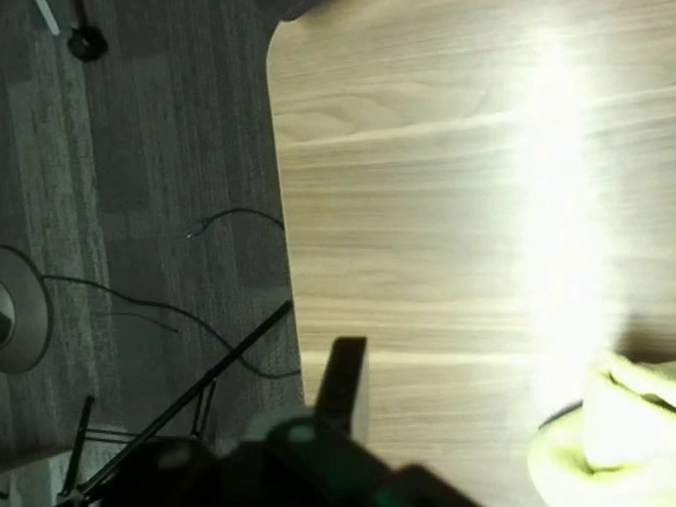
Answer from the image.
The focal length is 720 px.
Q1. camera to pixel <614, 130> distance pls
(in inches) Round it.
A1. 18 inches

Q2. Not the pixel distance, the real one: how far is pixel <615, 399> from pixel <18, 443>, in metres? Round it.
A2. 1.93 metres

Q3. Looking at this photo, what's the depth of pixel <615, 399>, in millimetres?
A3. 400 millimetres

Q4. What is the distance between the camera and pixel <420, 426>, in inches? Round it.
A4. 22 inches

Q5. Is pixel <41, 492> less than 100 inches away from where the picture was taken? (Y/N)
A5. Y

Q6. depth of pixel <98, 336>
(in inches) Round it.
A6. 71 inches

